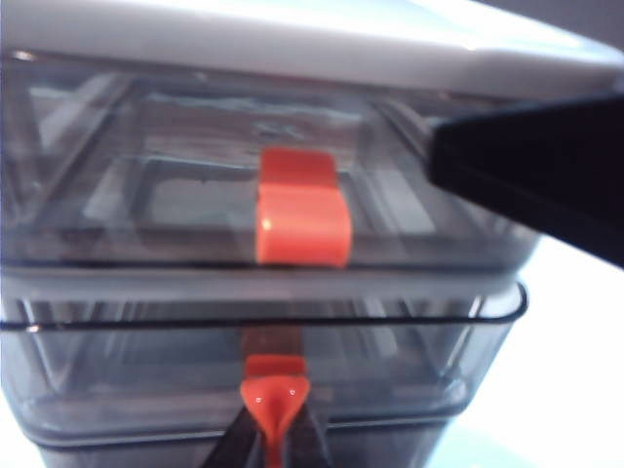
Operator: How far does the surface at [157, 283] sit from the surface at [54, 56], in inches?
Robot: 1.7 inches
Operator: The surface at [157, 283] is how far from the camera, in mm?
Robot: 88 millimetres
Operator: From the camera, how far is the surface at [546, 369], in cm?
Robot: 23.4 centimetres
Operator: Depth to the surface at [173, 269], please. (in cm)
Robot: 8.7 centimetres
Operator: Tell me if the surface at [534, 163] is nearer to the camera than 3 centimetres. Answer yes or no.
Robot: no
